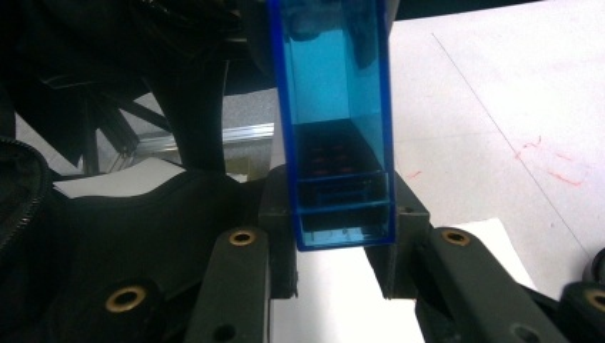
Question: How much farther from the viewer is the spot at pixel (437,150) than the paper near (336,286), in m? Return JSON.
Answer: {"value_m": 0.065}

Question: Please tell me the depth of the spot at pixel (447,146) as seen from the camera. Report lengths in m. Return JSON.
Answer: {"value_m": 0.258}

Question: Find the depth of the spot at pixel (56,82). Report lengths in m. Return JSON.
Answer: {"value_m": 0.330}

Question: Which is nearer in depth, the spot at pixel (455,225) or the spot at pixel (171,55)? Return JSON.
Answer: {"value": "spot at pixel (455,225)"}

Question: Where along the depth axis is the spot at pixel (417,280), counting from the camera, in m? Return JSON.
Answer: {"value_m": 0.077}

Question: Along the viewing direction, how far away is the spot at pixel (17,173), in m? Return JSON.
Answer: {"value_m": 0.177}

